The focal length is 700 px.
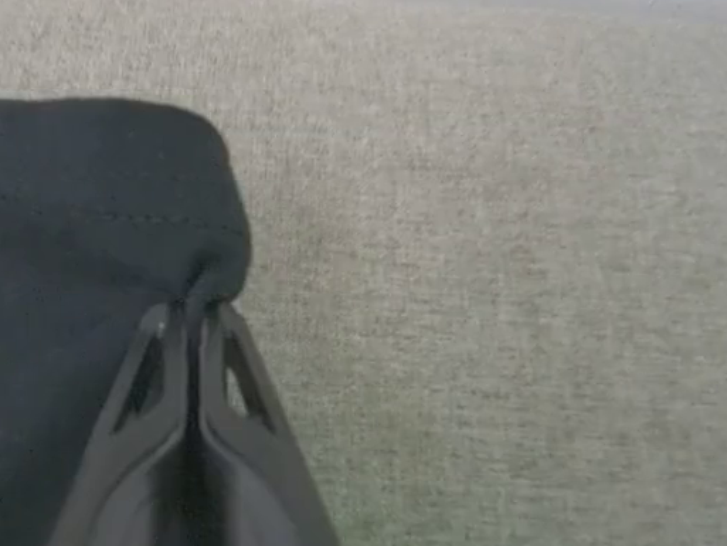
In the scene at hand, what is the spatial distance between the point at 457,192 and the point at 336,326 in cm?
5.1

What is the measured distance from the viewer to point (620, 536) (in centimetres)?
16.3

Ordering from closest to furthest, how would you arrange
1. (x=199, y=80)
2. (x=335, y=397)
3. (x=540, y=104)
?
(x=335, y=397) → (x=199, y=80) → (x=540, y=104)

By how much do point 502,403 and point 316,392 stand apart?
42 mm

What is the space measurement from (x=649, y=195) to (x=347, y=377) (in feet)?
0.332

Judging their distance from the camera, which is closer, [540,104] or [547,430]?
[547,430]

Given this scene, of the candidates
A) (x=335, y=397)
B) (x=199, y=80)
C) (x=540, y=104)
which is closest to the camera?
(x=335, y=397)

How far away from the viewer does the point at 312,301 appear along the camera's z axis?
0.535 feet

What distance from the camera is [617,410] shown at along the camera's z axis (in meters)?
0.175

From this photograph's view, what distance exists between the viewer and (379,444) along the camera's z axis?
6.07 inches

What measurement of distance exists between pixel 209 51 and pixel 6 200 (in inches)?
2.98

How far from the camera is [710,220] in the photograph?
208 mm

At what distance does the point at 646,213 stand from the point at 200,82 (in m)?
0.122

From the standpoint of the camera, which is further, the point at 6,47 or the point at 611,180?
the point at 611,180

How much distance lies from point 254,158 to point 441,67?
0.066 meters

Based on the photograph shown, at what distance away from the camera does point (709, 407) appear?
183 mm

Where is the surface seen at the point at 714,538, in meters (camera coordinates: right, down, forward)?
(0.072, 0.056, 0.170)

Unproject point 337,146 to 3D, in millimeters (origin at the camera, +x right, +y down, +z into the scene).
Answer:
(-7, -33, 185)

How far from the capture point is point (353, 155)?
0.185 m

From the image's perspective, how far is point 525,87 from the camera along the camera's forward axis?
0.703 feet

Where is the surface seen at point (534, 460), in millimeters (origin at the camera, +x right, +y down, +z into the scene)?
(35, 40, 164)

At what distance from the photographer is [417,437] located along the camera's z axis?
158mm
